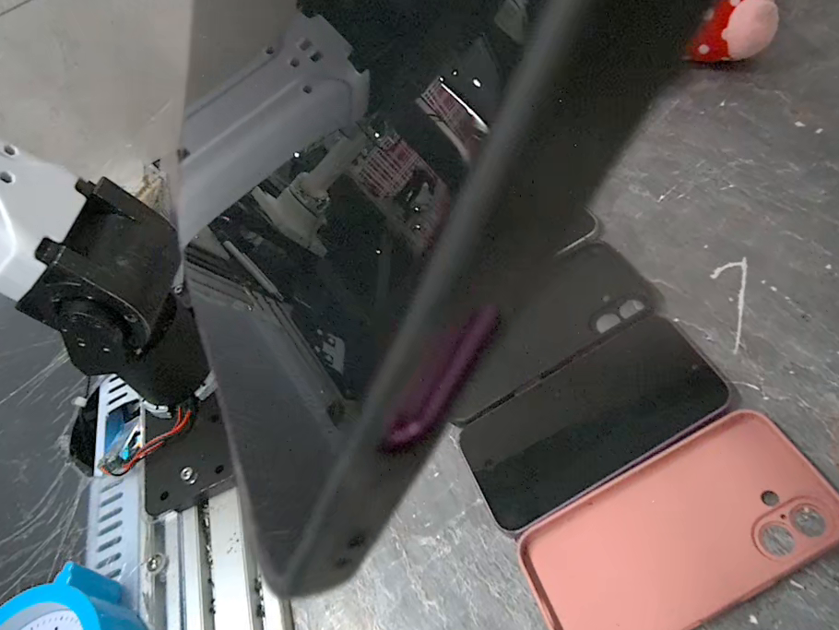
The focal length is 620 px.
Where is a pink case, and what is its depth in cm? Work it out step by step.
Position in the image: (655, 551)
Edge pixels: (543, 615), (812, 465)
Size in pixels = √((812 - 543)² + (615 - 465)²) = 308 px
Real size ≈ 15.3 cm
Depth = focal length · real size / size in pixels = 620 · 15.3 / 308 = 30.8 cm
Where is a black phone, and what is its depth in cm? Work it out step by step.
Position in the image: (636, 389)
Edge pixels: (479, 486), (699, 352)
Size in pixels = √((699 - 479)² + (486 - 352)²) = 258 px
Real size ≈ 14.7 cm
Depth = focal length · real size / size in pixels = 620 · 14.7 / 258 = 35.3 cm
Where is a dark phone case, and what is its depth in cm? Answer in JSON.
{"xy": [593, 293], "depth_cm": 41.0}
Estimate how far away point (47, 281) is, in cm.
33.9
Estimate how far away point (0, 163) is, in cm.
32.9
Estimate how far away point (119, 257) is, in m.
0.364
